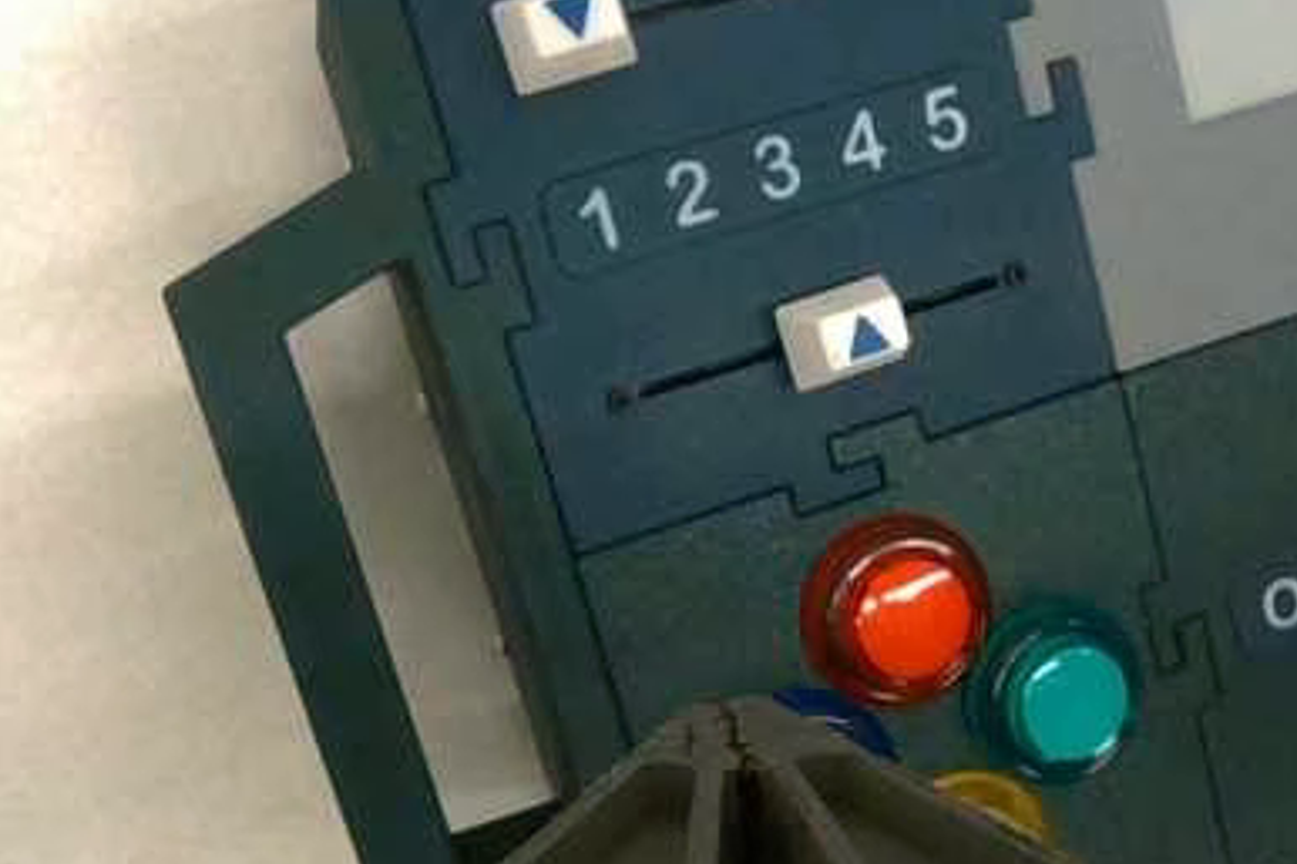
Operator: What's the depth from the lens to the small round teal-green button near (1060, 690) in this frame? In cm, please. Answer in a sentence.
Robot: The camera is separated from the small round teal-green button near (1060, 690) by 24.3 cm.
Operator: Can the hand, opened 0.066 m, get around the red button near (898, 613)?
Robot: Yep
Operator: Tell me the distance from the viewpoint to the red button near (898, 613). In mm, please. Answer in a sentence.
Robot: Looking through the camera, the red button near (898, 613) is about 236 mm away.
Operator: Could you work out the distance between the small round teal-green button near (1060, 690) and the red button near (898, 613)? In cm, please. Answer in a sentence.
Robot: The real-world distance between the small round teal-green button near (1060, 690) and the red button near (898, 613) is approximately 3.2 cm.
